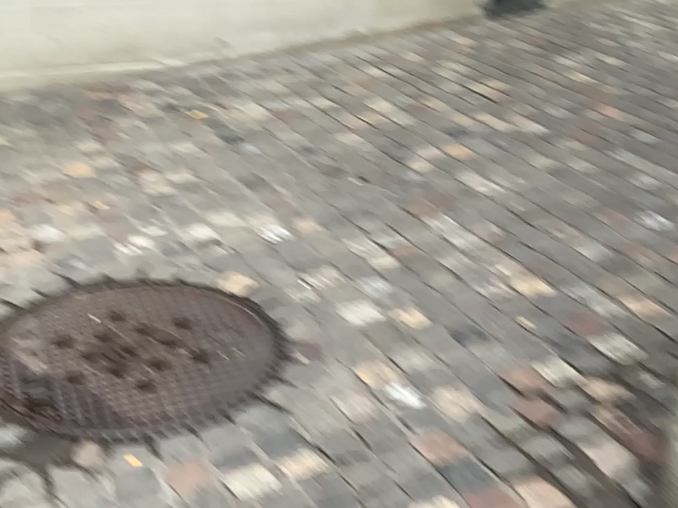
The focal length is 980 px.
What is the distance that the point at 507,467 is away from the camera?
2032 mm

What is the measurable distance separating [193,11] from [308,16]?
620mm

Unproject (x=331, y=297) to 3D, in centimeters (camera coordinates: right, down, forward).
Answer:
(-2, 12, 266)

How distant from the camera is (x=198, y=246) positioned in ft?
9.53

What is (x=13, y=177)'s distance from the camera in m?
3.34

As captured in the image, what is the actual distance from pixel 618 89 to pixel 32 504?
10.9 ft

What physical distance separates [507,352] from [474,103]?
1937 mm

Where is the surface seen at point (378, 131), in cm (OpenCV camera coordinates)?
(15, -47, 382)

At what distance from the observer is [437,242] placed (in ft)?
9.75

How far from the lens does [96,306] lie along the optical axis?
8.44 feet

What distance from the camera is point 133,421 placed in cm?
211

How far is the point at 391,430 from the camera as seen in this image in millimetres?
2126

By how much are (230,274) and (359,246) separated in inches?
16.1

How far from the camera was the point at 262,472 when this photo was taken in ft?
6.48

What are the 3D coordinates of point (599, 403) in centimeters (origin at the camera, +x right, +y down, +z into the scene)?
(59, 34, 225)

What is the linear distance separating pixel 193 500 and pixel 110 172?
1.77 m

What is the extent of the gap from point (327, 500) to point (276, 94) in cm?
254

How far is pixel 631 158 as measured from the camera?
364 cm
